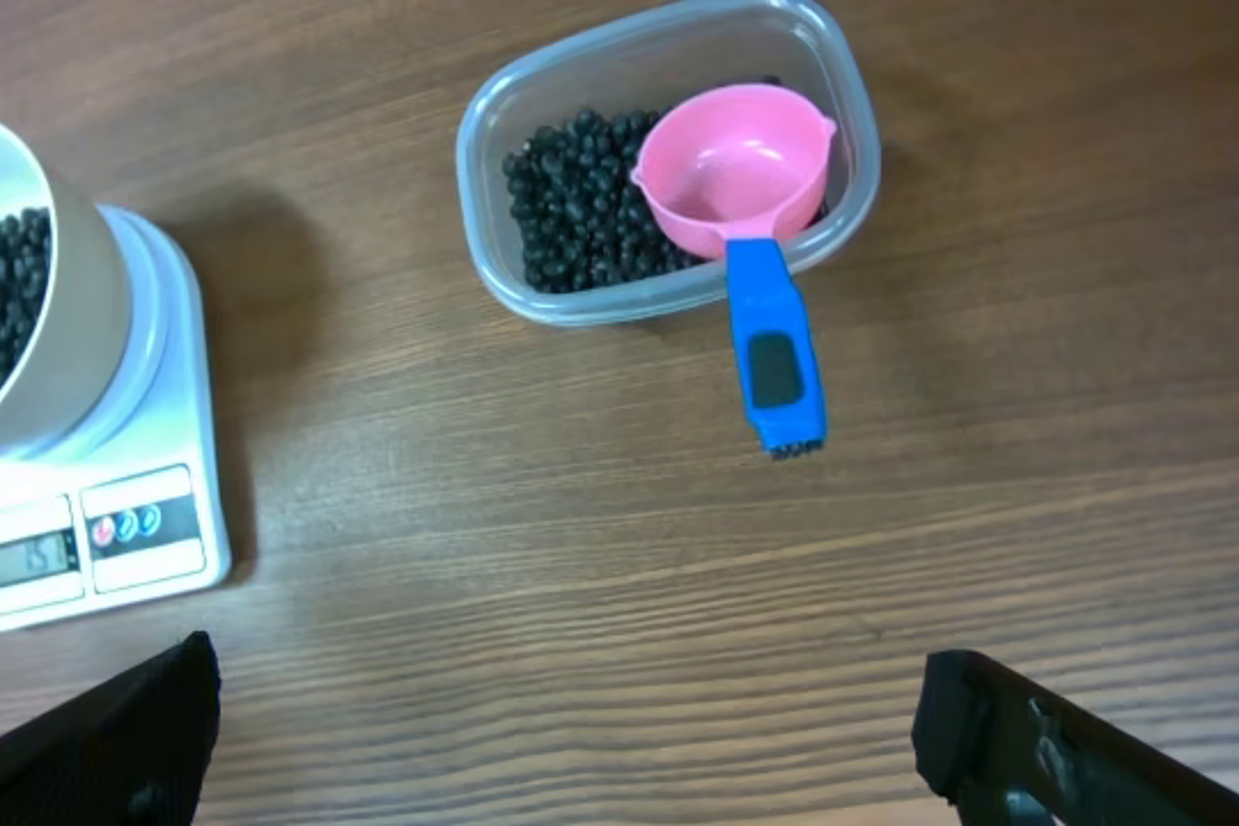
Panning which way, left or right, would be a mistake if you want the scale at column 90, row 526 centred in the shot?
Right.
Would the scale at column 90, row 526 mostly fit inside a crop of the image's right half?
No.
